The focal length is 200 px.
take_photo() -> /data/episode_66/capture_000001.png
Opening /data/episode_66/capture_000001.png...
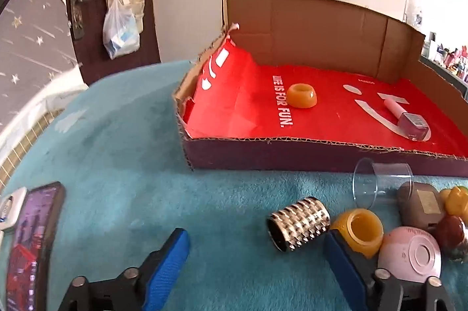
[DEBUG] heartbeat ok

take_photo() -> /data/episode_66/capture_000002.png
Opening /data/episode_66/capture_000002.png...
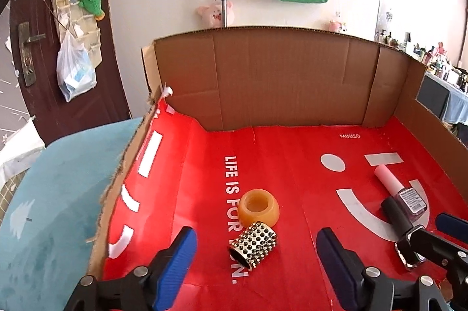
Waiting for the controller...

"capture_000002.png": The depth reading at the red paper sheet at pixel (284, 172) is 21.5 centimeters.
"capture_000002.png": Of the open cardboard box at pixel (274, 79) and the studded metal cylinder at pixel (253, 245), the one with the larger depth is the open cardboard box.
